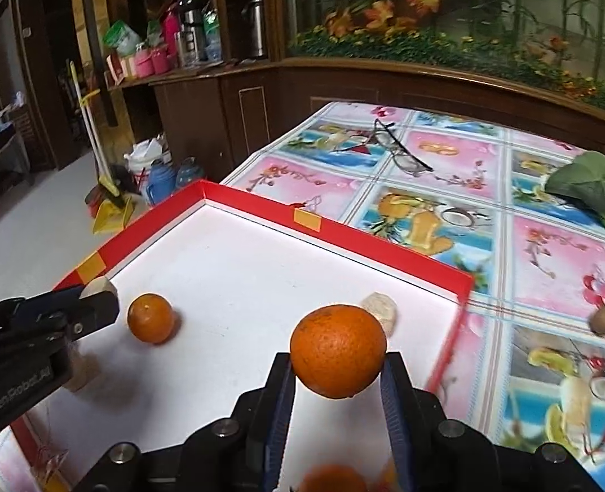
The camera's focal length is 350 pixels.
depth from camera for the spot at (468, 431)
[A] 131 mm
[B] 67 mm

B

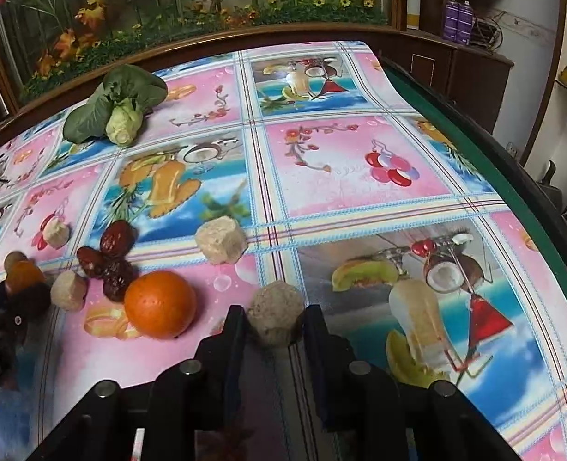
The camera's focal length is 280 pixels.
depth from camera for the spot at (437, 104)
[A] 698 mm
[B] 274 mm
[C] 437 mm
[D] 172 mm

B

